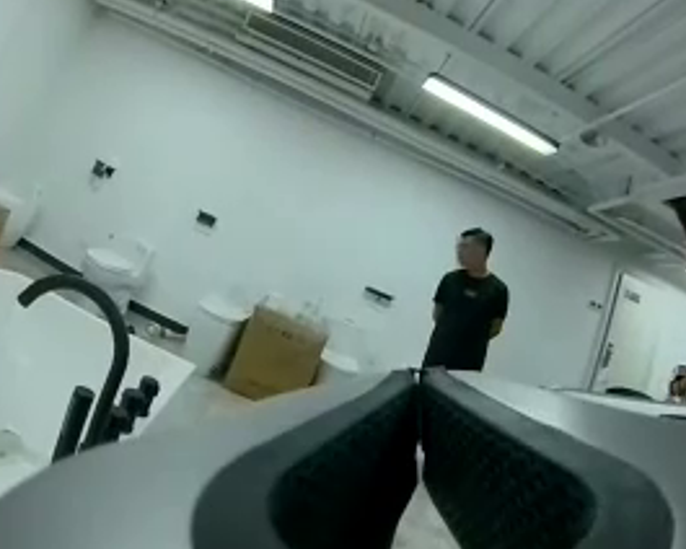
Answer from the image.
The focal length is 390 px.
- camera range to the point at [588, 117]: 2346 millimetres
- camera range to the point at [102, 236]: 3569 millimetres
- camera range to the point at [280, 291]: 3793 millimetres
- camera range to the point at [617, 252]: 4282 millimetres
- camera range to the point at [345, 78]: 3166 millimetres
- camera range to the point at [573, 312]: 4206 millimetres
